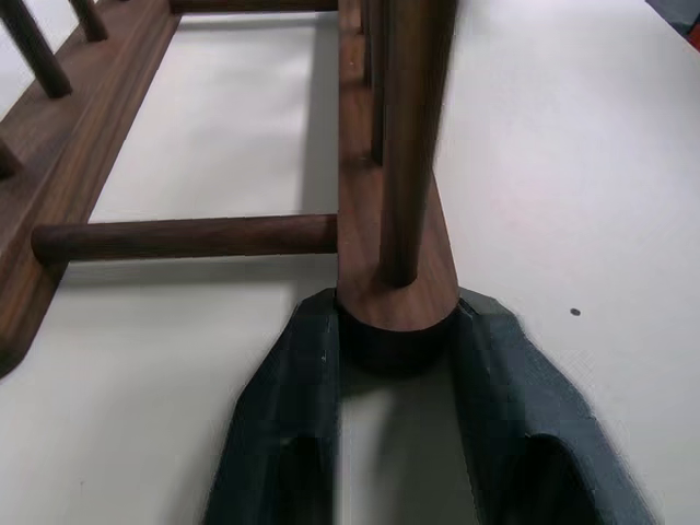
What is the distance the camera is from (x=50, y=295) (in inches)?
4.13

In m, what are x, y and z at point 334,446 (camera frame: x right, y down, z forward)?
(-0.003, 0.028, 0.065)

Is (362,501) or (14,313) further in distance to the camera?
(14,313)

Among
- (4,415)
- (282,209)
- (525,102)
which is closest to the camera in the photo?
(4,415)

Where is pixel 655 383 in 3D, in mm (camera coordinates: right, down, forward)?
(63, 24, 88)

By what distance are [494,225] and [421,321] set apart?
4.8cm

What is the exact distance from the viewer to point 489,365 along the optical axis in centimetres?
6.9

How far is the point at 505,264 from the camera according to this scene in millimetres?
107

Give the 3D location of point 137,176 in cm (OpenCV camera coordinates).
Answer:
(-6.6, -2.8, 13.3)

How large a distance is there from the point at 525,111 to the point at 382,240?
99 mm

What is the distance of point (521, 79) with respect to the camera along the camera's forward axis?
0.525 ft

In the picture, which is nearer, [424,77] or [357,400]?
[424,77]

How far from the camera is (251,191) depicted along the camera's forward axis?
125 millimetres

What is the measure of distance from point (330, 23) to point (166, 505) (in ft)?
0.645

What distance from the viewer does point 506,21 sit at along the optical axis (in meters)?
0.190

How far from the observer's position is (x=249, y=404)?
0.211 feet

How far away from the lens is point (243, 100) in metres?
0.158

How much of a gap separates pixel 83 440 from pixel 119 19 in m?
0.162

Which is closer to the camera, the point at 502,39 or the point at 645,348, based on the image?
the point at 645,348

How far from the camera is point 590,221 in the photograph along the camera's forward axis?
11.6 cm

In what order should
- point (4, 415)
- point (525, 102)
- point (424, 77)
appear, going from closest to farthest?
point (424, 77)
point (4, 415)
point (525, 102)

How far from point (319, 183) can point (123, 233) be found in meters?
0.055
